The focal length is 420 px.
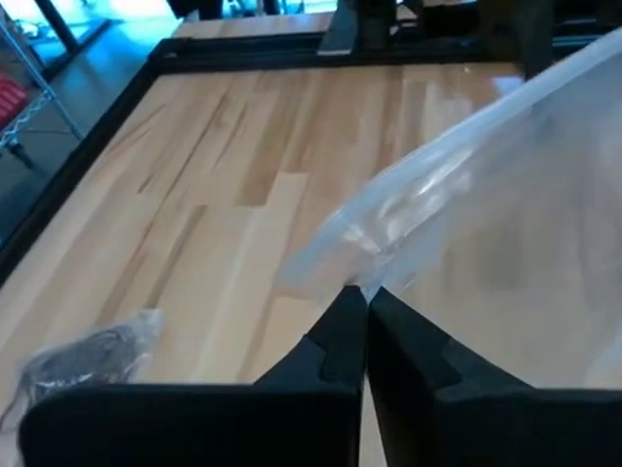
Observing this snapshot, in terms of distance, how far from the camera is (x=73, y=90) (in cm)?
238.6

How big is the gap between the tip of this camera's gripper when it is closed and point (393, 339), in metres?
0.034

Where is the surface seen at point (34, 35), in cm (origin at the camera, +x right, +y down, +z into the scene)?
(-185.8, -132.7, 284.1)

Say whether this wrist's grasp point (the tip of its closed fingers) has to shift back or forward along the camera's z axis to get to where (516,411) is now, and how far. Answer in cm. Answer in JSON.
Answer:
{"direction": "back", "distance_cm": 7.4}

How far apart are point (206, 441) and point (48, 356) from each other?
0.423 metres

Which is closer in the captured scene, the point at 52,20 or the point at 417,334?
the point at 417,334

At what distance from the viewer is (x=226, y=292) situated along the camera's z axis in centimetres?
40.7

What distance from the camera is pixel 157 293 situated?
0.421 metres

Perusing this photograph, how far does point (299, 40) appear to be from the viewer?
2.196ft

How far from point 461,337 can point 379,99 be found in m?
0.345

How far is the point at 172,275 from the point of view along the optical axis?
0.432m

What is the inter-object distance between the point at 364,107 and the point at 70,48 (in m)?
2.794

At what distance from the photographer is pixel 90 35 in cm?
277.9

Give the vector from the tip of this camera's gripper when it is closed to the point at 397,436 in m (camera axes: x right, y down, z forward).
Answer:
(0.003, 0.015, -0.037)

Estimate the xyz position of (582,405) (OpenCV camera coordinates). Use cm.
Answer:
(2.2, 1.4, 3.3)

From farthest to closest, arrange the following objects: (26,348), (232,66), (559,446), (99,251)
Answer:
(232,66), (99,251), (26,348), (559,446)

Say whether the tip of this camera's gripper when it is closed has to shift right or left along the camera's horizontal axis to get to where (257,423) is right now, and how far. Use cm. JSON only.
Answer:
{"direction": "left", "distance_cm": 1.7}

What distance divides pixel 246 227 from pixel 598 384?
0.340m

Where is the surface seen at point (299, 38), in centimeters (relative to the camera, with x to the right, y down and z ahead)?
(-1.8, -31.3, 67.5)

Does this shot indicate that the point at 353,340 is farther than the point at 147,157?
No

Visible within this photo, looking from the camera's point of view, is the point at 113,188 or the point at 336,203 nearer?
the point at 336,203

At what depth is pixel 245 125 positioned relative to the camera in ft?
1.888

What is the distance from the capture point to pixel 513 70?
1.790 feet

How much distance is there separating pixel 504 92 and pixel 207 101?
0.413m

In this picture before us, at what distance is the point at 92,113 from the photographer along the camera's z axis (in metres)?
2.182

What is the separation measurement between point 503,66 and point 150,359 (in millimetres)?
552

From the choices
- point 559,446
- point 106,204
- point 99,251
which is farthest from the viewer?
point 106,204
